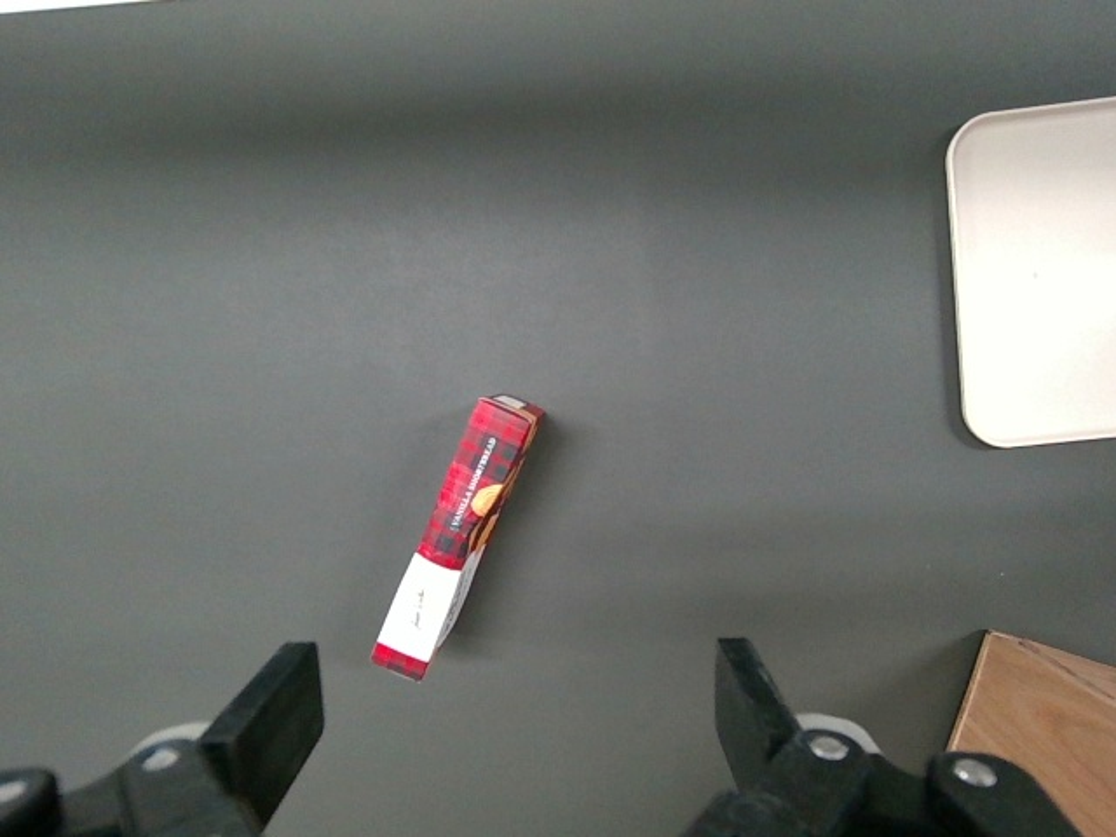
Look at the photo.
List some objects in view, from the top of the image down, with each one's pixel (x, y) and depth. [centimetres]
1. white plastic tray: [1033, 192]; 54.6 cm
2. red and white box: [483, 469]; 48.6 cm
3. wooden block: [1048, 712]; 48.9 cm

